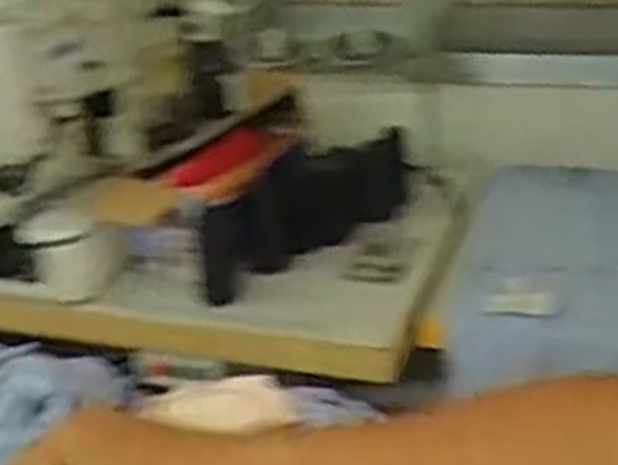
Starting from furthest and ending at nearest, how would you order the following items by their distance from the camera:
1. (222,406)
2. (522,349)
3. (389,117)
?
1. (389,117)
2. (522,349)
3. (222,406)

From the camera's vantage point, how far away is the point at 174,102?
1.439m

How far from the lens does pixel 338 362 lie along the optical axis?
1137 millimetres

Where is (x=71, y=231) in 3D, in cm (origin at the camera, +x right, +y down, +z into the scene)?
(-28.7, -0.2, 119.5)

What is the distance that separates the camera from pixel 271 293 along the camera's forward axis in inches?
48.63

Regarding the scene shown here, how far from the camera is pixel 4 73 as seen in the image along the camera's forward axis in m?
1.209

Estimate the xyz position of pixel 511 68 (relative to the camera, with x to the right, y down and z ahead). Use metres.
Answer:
(0.340, -0.275, 1.660)

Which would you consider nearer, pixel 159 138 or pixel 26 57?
pixel 26 57

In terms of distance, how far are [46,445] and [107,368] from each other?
2.507 ft

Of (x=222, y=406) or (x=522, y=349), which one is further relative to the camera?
(x=522, y=349)

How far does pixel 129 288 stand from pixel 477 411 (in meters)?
0.930

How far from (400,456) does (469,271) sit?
852mm

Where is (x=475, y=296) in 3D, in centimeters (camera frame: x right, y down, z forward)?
(19.9, 7.6, 118.5)

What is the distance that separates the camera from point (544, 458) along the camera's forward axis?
372mm

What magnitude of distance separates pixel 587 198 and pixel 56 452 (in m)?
1.051

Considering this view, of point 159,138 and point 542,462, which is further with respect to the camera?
point 159,138

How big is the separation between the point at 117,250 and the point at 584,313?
0.570 m

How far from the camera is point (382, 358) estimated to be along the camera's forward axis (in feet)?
3.635

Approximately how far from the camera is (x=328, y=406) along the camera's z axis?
1.003 m

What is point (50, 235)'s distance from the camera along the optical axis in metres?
1.203

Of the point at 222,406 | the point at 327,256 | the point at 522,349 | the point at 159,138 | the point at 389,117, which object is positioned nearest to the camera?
the point at 222,406

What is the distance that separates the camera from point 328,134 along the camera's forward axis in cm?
182.1

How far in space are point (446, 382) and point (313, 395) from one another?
0.788ft
